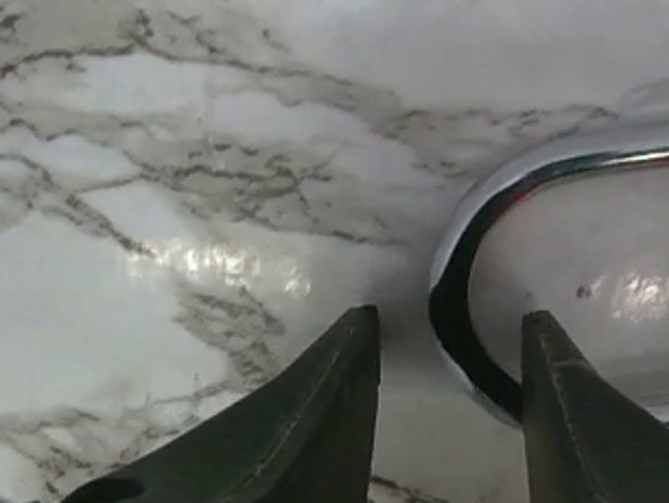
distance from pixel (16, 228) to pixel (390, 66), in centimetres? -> about 7.0 centimetres
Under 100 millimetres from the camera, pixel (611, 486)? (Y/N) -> Y
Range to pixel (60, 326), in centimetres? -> about 16.2 centimetres
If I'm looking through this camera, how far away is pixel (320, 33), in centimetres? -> about 13.4 centimetres
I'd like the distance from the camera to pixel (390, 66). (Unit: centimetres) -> about 13.5 centimetres
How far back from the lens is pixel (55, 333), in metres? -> about 0.163 metres
